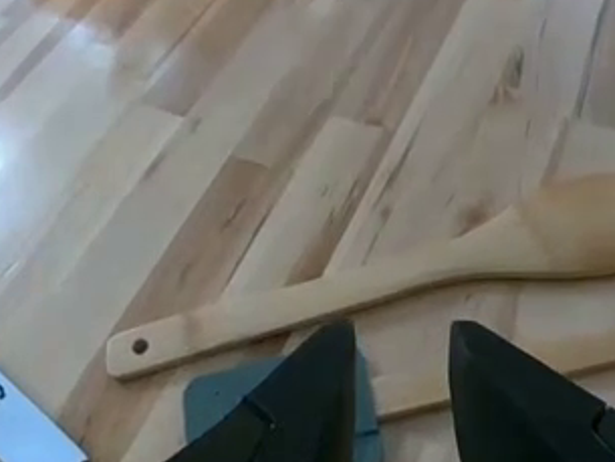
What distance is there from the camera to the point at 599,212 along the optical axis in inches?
12.84

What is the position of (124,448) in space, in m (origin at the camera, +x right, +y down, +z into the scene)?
(-0.083, 0.099, 0.300)

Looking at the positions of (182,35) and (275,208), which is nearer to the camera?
(275,208)

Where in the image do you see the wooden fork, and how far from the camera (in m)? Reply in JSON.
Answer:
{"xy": [434, 267], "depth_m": 0.324}

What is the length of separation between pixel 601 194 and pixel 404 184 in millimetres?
105

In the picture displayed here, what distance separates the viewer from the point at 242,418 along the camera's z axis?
70 millimetres

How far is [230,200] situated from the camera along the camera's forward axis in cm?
37.7

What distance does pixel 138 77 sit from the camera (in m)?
0.453

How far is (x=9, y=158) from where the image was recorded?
42.3 centimetres

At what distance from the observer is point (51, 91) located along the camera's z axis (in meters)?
0.456

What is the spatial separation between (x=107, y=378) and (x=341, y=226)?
0.142m

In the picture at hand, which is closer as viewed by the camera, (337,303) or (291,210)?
(337,303)

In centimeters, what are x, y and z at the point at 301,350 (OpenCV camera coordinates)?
(-0.1, 1.6, 8.8)

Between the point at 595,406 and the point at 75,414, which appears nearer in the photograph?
the point at 595,406

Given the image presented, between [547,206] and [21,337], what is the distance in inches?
11.04

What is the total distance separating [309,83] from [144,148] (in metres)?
0.113

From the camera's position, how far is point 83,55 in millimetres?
474

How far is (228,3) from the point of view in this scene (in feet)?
1.606
